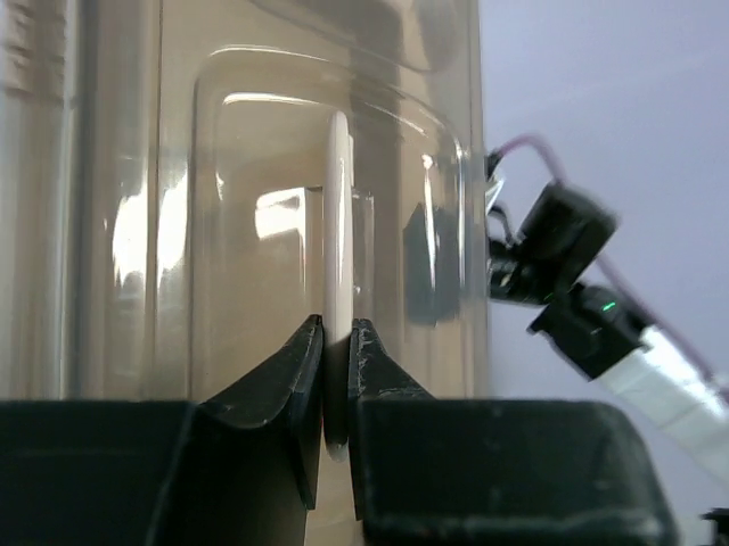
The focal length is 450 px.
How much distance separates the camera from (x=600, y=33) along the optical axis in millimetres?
602

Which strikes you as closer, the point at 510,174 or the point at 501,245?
the point at 501,245

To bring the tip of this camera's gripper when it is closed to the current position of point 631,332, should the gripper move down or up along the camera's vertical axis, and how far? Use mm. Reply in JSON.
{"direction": "down", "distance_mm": 30}

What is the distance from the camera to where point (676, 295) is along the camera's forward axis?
2.066 feet

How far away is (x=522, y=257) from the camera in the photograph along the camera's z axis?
41.2 cm

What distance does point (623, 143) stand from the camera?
0.620 metres

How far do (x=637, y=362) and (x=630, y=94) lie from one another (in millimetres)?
416

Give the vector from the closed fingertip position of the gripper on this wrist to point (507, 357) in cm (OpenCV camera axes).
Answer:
(27.9, 12.9, 65.6)

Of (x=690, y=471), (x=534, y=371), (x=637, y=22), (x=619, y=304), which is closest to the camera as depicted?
(x=619, y=304)

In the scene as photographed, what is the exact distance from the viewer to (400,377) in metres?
0.092

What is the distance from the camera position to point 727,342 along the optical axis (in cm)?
60.8

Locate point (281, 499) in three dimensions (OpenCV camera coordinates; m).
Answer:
(-0.010, 0.032, 0.063)

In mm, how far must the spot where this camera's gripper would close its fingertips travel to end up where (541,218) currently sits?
303

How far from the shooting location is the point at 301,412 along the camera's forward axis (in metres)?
0.076

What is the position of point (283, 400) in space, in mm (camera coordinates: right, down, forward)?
(-13, 22, 79)

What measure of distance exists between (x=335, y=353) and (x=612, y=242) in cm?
66.6

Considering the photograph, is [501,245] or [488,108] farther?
[488,108]

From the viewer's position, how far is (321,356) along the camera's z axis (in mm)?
114

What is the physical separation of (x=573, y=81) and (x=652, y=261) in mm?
282

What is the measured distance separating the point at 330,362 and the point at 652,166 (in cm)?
66.1

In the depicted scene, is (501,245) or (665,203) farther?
(665,203)

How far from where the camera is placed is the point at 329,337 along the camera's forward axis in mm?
126

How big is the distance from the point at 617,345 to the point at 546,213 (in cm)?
12.7

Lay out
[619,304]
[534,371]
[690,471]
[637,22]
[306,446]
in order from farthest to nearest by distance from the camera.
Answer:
[534,371]
[690,471]
[637,22]
[619,304]
[306,446]

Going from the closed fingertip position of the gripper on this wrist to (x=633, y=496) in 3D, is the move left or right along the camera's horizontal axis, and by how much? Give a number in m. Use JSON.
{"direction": "right", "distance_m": 0.024}

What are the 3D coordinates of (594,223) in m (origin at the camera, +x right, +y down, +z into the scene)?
(0.199, -0.045, 0.370)
